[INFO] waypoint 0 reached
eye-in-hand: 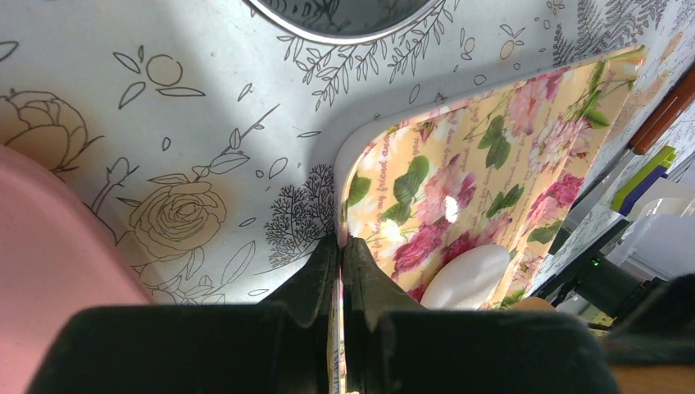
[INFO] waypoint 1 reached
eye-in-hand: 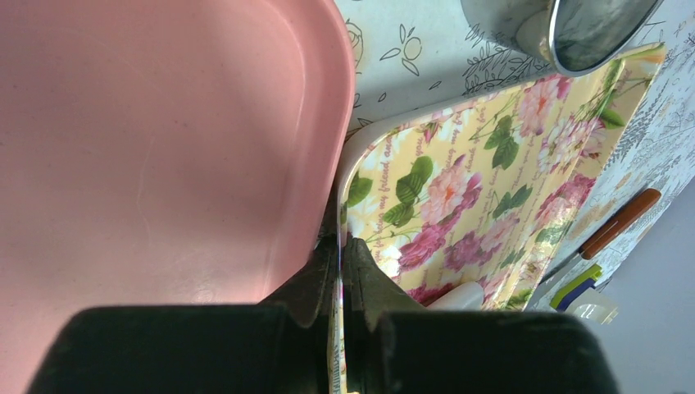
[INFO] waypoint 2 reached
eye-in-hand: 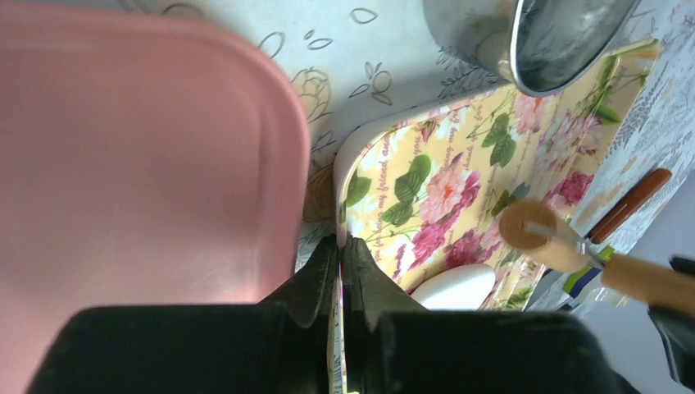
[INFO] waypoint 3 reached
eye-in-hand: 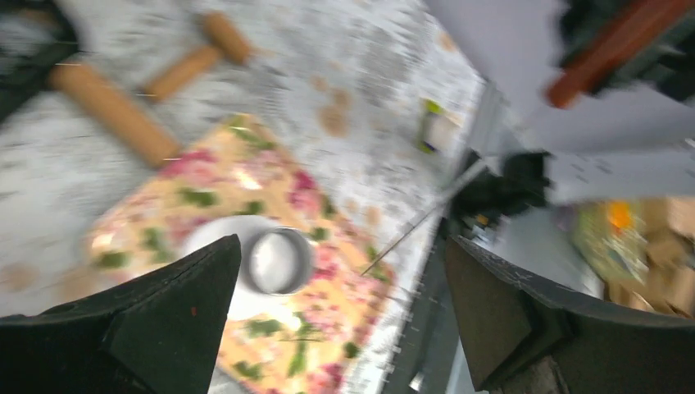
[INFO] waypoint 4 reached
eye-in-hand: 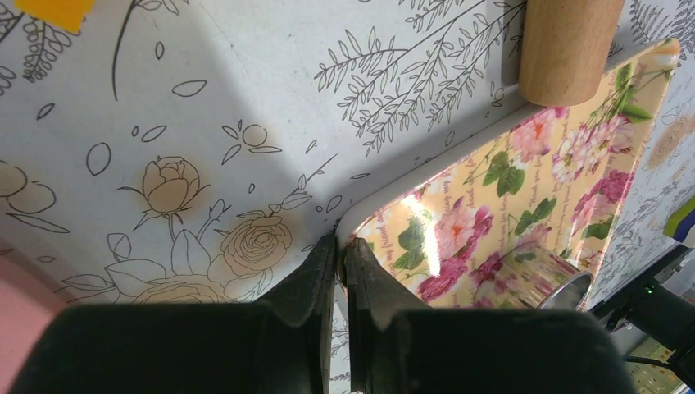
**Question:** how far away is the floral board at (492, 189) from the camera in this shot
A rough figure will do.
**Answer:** 18 centimetres.

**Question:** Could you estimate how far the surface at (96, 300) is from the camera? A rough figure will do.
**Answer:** 11 centimetres.

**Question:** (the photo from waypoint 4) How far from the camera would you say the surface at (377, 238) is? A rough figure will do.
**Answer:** 16 centimetres.

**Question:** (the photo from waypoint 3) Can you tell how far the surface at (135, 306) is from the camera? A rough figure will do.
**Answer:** 7 centimetres.

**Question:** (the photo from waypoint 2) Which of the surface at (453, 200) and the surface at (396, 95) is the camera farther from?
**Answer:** The surface at (453, 200).

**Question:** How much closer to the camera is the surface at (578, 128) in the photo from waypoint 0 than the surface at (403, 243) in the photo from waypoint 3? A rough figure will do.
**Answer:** 28 centimetres.

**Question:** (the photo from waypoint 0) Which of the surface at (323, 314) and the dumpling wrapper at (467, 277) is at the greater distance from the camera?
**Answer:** The dumpling wrapper at (467, 277).

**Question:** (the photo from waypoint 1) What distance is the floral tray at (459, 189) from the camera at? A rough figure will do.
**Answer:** 18 centimetres.

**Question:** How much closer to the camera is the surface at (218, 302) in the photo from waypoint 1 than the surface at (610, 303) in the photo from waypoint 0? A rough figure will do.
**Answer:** 32 centimetres.

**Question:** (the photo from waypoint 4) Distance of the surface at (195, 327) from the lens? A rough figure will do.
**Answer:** 3 centimetres.

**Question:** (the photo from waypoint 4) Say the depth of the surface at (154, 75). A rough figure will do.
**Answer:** 9 centimetres.

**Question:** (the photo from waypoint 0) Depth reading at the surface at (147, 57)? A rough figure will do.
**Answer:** 8 centimetres.

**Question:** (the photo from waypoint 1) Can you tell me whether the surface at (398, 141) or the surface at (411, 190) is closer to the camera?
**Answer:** The surface at (398, 141).

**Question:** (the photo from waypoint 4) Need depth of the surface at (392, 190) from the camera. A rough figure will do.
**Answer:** 15 centimetres.

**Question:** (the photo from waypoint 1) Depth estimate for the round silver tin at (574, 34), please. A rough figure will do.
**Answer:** 12 centimetres.

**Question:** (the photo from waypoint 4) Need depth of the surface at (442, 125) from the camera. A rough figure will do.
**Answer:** 15 centimetres.

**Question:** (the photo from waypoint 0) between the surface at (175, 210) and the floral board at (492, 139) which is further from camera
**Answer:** The floral board at (492, 139).

